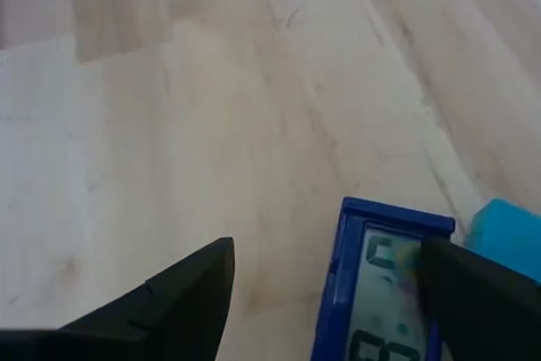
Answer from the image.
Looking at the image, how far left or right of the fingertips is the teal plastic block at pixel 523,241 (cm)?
Right: 5.2 cm.
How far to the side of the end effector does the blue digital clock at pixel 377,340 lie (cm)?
Right: 1.1 cm.
